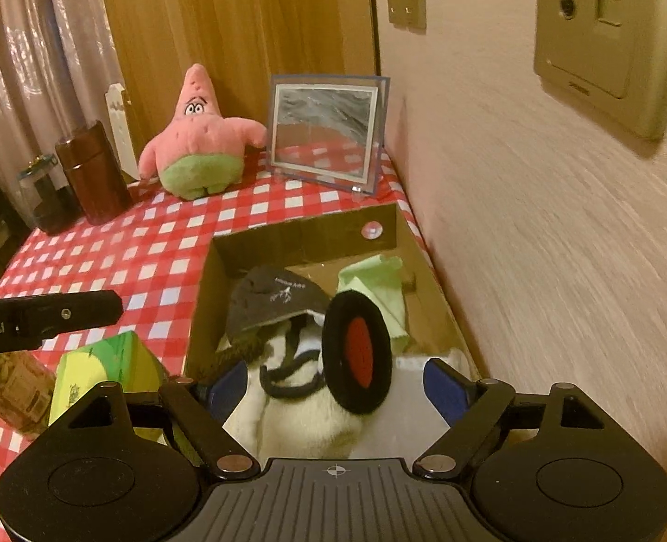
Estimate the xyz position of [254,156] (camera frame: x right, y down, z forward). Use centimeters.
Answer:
(-16.0, -23.2, 66.3)

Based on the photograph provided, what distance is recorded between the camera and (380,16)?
484 mm

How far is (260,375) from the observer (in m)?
0.241

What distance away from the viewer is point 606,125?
9.6cm

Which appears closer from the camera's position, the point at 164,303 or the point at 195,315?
the point at 195,315

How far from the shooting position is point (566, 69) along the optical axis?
105mm

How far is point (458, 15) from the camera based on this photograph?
0.204 m

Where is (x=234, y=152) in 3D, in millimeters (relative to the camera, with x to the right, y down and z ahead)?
(-168, -203, 552)

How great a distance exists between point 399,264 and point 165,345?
27.0 cm

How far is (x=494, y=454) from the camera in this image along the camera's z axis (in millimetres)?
60

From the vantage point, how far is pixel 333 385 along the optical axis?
0.214 meters

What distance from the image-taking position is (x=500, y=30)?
0.154 meters

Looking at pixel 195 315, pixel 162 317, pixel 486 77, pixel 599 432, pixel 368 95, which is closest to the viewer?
pixel 599 432

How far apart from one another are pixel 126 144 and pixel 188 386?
4.351ft

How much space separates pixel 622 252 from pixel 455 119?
0.210 meters

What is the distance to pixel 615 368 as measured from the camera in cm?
10.6

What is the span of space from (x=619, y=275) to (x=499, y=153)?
0.126 meters

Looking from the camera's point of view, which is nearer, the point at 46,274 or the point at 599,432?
the point at 599,432

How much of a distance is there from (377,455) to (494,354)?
4.69 inches

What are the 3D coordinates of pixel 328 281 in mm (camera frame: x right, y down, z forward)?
(-6, 12, 390)

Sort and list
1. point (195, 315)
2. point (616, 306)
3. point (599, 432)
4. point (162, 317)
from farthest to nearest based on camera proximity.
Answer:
point (162, 317) → point (195, 315) → point (616, 306) → point (599, 432)

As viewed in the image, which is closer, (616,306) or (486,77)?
(616,306)

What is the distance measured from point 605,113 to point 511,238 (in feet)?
0.387
